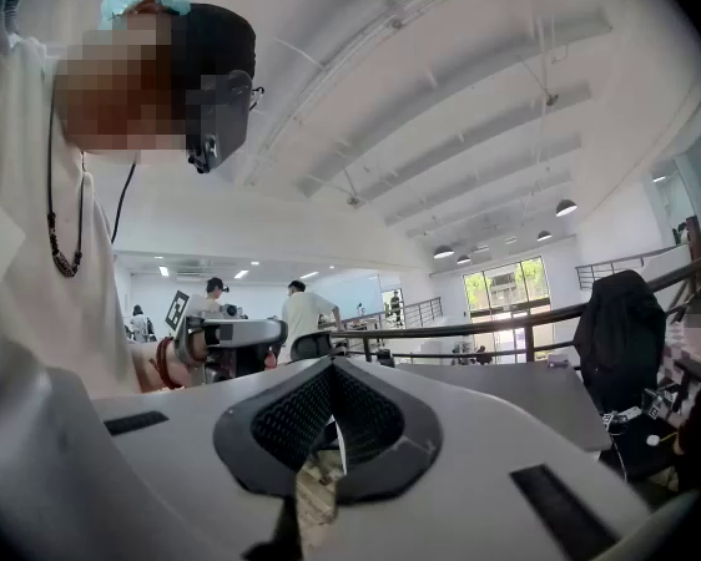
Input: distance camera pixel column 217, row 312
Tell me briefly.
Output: From where the picture was taken, pixel column 217, row 312 is about 24.3 centimetres away.
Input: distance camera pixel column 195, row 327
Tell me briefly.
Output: From where the picture was taken, pixel column 195, row 327 is about 19.4 centimetres away.
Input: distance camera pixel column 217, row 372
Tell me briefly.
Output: From where the picture was taken, pixel column 217, row 372 is about 19.1 centimetres away.
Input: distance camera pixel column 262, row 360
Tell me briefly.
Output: From where the picture was taken, pixel column 262, row 360 is about 22.3 centimetres away.
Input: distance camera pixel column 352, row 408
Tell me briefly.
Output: From where the picture was taken, pixel column 352, row 408 is about 8.9 centimetres away.
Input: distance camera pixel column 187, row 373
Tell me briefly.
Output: From where the picture was taken, pixel column 187, row 373 is about 19.6 centimetres away.
